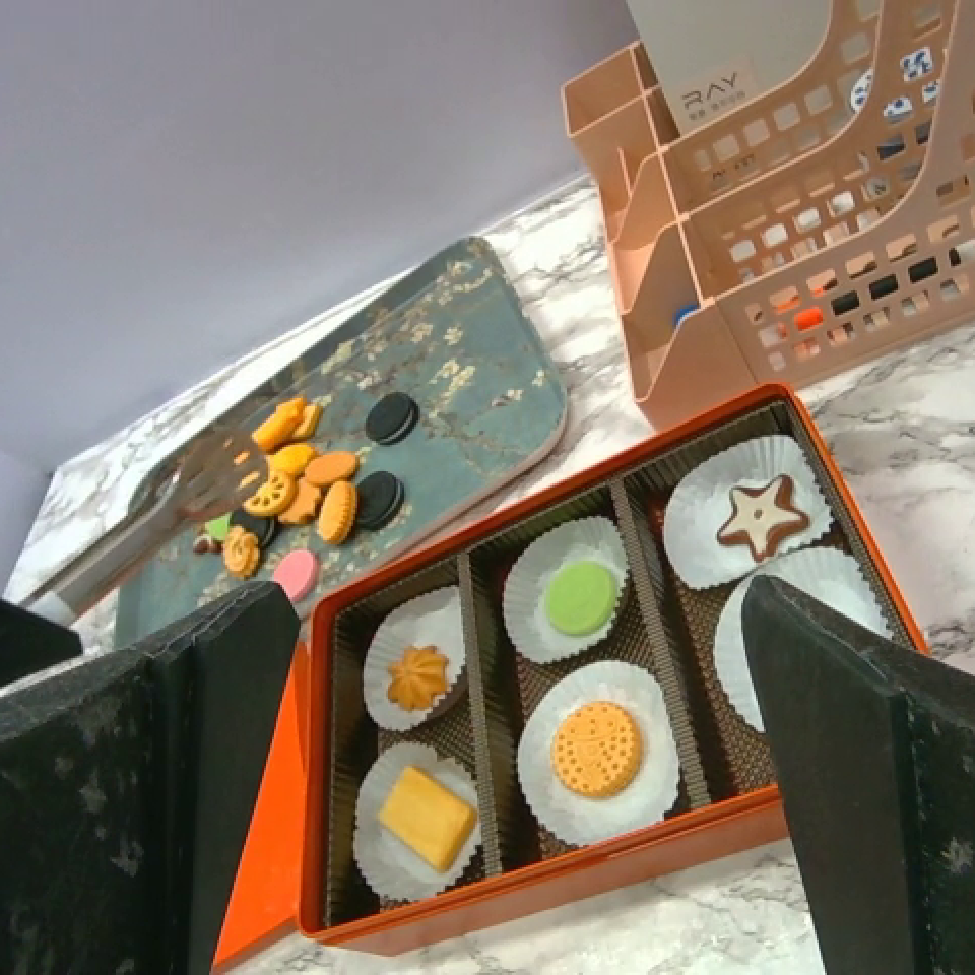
### What lateral correction lines the TCP up with the star at (762, 514) in mm? Count right as positive.
125

### From the tips of the fingers, how far forward along the approach axis is the star at (762, 514) in mm?
184

